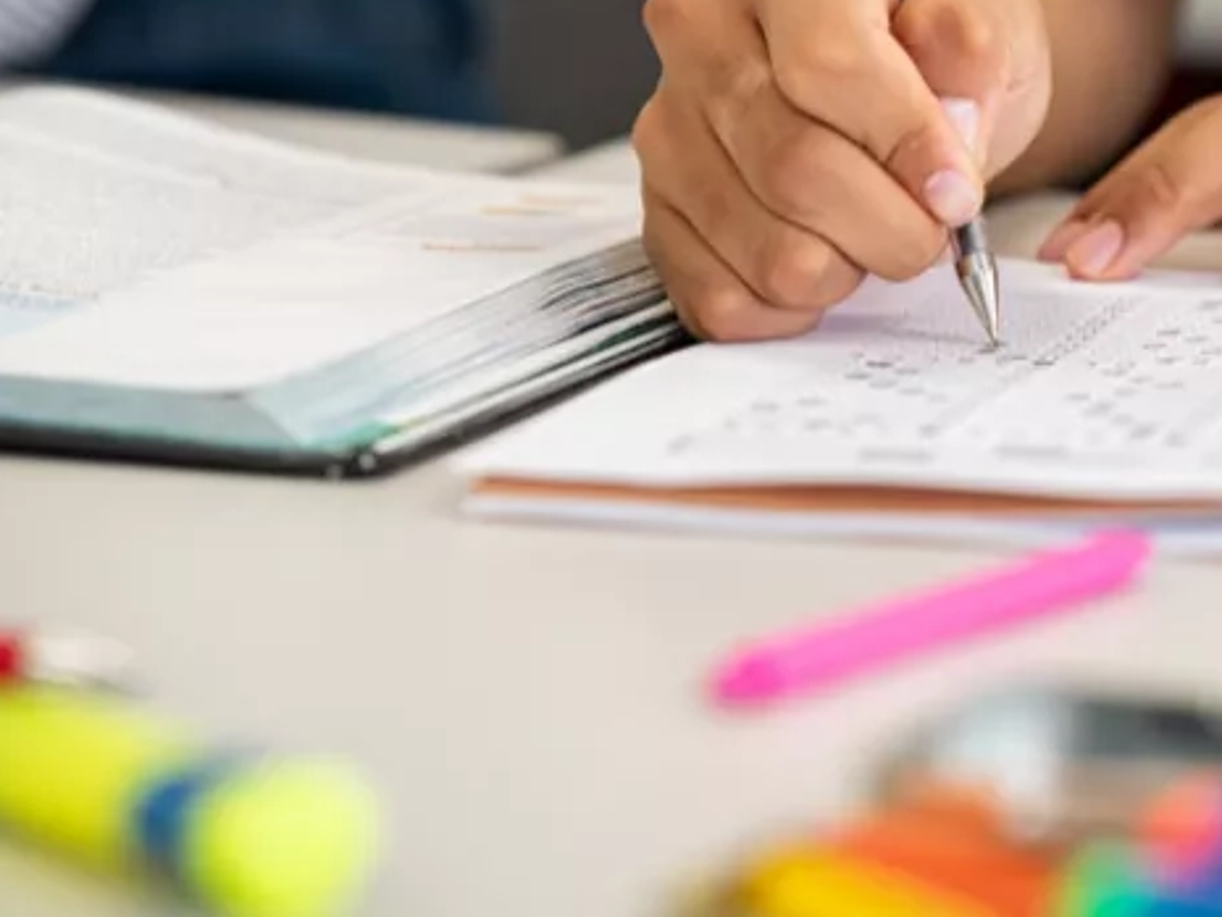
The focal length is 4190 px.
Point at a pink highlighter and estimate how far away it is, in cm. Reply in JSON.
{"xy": [934, 618], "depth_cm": 67.5}
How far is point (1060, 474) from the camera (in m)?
0.727
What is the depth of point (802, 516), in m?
0.731
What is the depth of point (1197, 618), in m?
0.691
